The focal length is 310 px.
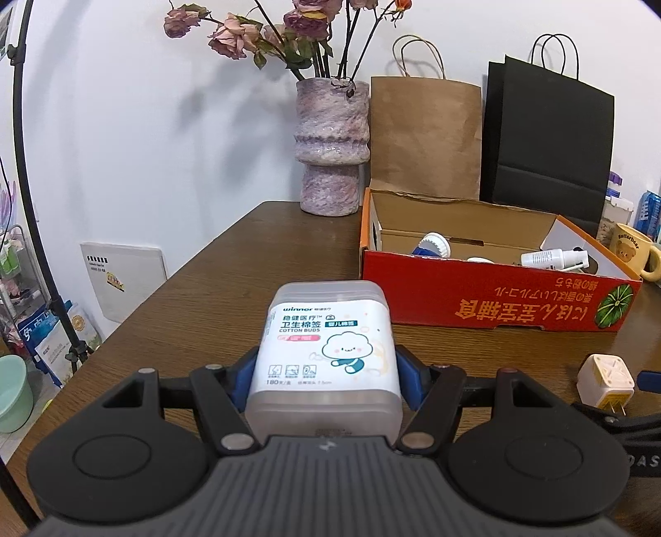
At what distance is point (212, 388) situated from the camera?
3.32 inches

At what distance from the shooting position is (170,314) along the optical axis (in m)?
0.275

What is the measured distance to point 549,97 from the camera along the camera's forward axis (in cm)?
35.7

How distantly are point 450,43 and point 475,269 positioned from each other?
1.638ft

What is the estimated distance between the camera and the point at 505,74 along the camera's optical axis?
36.3cm

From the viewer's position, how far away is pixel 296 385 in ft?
0.353

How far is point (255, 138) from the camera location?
1.966 ft

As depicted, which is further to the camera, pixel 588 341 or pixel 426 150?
pixel 426 150

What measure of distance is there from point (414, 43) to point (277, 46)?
0.259 m

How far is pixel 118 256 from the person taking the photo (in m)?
0.817

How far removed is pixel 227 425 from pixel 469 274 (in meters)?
0.219

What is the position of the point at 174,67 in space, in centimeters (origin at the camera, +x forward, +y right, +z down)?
(53.7, -36.5, -49.1)

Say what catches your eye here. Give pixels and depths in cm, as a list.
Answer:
- cotton-bud box (326, 355): 11.8 cm
- vase (333, 149): 46.3 cm
- spray bottle (554, 260): 31.5 cm
- brown bag (426, 136): 48.1 cm
- white cap (436, 244): 34.8 cm
- wooden table (231, 264): 36.8 cm

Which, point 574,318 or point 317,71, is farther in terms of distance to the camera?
point 317,71

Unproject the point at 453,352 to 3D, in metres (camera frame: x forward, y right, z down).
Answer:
(0.236, 0.104, 0.063)

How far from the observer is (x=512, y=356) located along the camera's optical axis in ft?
0.746

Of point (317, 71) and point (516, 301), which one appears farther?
point (317, 71)

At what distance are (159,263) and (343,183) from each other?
1.980 ft
